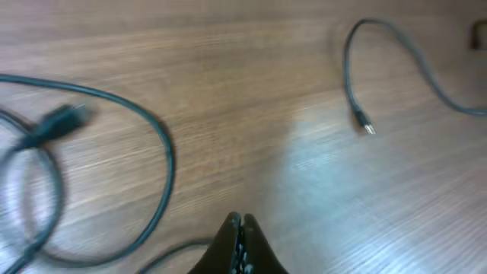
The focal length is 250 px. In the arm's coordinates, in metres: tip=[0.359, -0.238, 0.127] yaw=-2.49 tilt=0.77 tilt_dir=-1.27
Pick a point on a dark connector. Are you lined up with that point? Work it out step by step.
Dark connector: pixel (62, 122)
Where the gripper would land if lowered vertically: (193, 212)
Offset right in the picture ≈ -0.110 m
Offset up in the picture ≈ 0.067 m
Picture right, in the arm's axes = (cos(yaw), sin(yaw)) = (cos(-2.49), sin(-2.49)) = (-0.795, -0.606)
Picture up, in the arm's axes = (-sin(yaw), cos(yaw)) = (0.606, -0.795)
Move = offset right × picture right + offset up × picture up = -0.110 × (-0.795, -0.606) + 0.067 × (0.606, -0.795) = (0.128, 0.013) m
New position = tip + move = (0.359, -0.238) + (0.128, 0.013) = (0.487, -0.225) m
Distance to move = √(0.128² + 0.013²) = 0.129 m
Lined up (within 0.02 m)? 0.129 ≥ 0.02, so no
